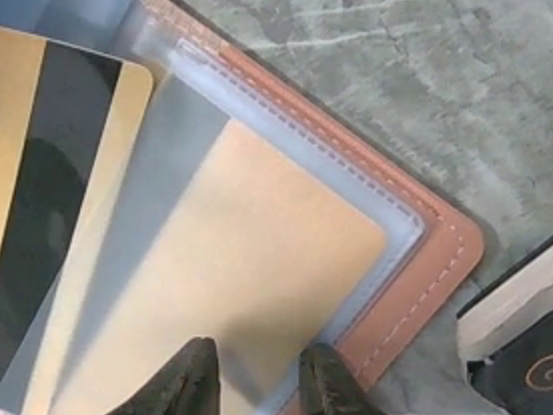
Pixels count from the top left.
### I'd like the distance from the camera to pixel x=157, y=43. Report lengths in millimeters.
141 mm

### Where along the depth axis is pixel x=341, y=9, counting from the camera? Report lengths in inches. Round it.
5 in

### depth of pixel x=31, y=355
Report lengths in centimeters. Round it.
16 cm

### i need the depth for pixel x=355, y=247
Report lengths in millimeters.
144 mm

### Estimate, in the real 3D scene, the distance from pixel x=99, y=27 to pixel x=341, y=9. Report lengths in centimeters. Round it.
4 cm

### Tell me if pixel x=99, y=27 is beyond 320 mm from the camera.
No

